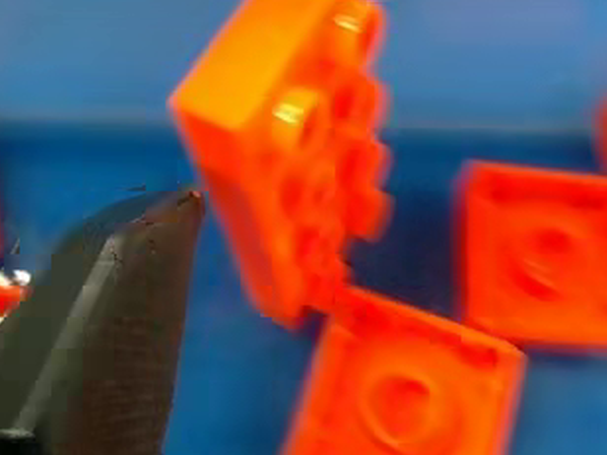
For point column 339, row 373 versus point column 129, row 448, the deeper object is point column 339, row 373.
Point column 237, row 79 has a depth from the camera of 87 millimetres.
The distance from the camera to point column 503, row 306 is 142 millimetres.
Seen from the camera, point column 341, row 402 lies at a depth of 129 millimetres.
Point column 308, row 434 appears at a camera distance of 125 millimetres.
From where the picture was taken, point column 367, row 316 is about 136 millimetres away.
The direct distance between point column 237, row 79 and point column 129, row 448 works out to 40 millimetres.
